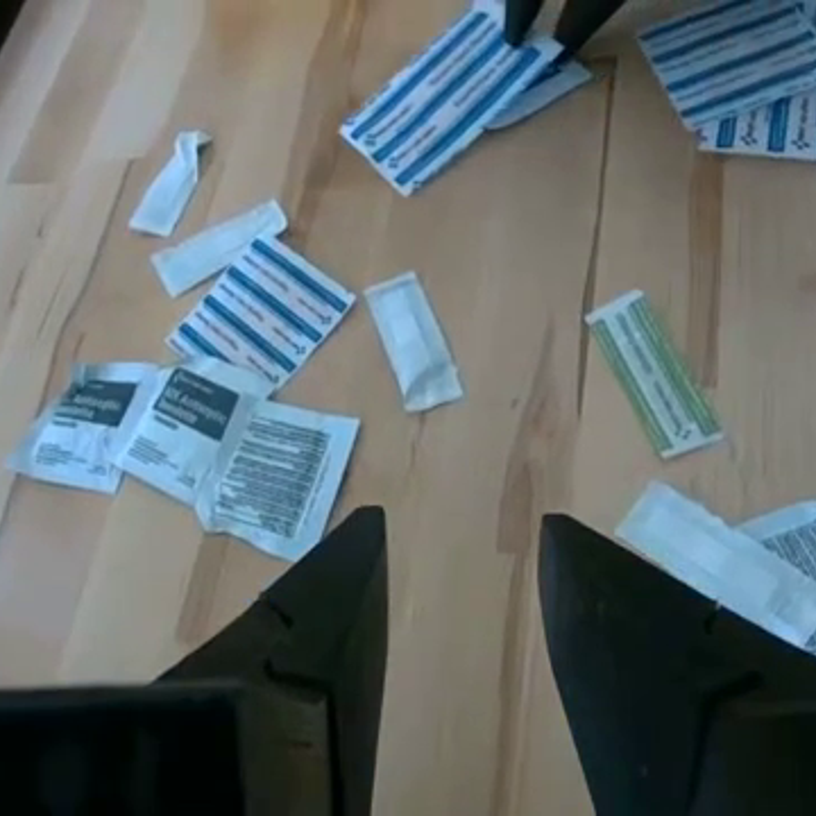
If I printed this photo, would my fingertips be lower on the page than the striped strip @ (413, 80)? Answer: yes
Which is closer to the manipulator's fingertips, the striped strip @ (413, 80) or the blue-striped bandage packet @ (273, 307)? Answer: the blue-striped bandage packet
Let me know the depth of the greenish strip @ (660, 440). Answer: 24.1 centimeters
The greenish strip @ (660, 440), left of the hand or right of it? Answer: right
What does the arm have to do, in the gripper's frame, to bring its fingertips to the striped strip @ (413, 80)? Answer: 0.6 centimeters left, 8.5 centimeters up, 26.9 centimeters forward
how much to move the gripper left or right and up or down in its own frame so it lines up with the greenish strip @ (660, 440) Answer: 7.4 centimeters right, 3.5 centimeters down
